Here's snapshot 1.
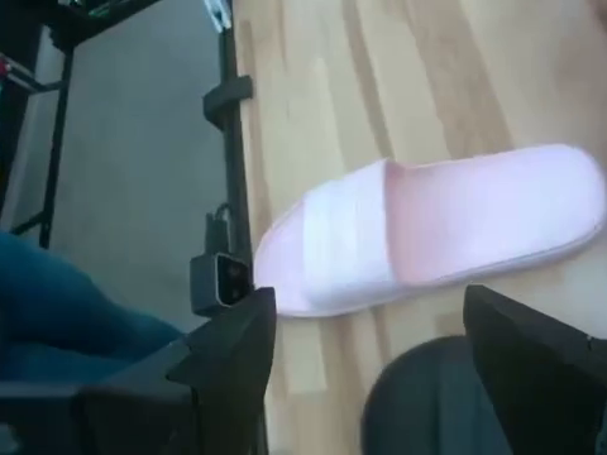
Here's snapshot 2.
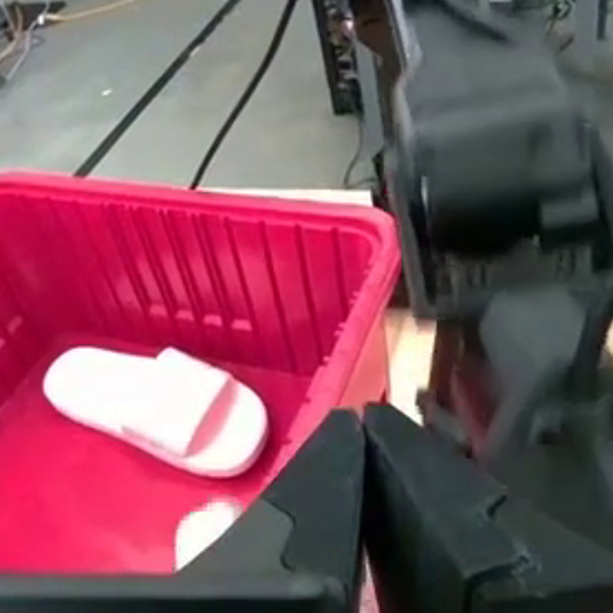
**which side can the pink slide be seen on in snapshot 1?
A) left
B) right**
B

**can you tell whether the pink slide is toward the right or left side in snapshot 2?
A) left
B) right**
A

